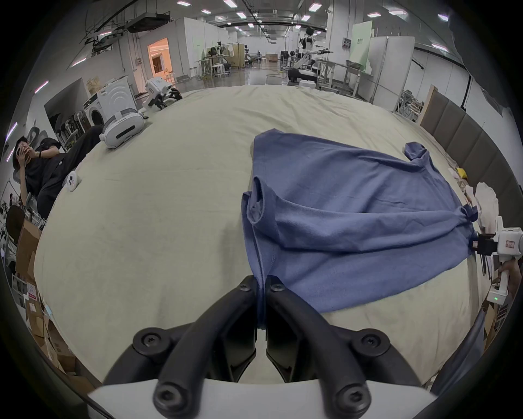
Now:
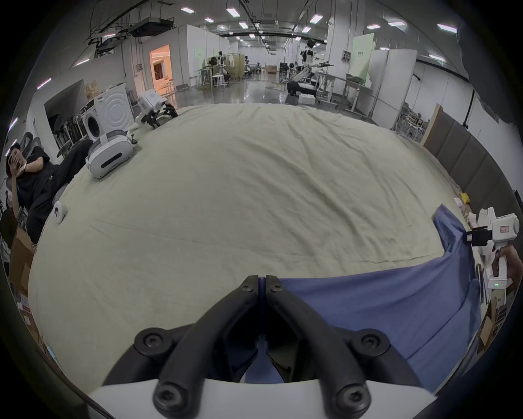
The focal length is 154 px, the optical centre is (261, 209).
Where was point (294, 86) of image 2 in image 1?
[295, 73]
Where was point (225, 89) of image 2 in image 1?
[225, 78]
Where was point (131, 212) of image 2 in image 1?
[145, 163]
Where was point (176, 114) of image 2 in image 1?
[180, 97]
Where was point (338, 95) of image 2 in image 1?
[339, 81]
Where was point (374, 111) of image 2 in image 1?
[375, 96]
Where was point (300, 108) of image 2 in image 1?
[295, 87]
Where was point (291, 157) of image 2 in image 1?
[282, 119]
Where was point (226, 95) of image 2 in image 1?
[227, 83]
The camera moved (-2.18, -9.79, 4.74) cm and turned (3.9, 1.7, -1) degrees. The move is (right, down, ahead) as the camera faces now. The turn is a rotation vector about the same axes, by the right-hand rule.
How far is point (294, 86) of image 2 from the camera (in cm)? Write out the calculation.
In image 1: (295, 73)
Lens distortion: too large to triangulate
Depth: about 274.6 cm
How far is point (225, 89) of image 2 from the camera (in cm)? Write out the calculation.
In image 1: (225, 78)
Lens distortion: too large to triangulate
Depth: about 356.5 cm
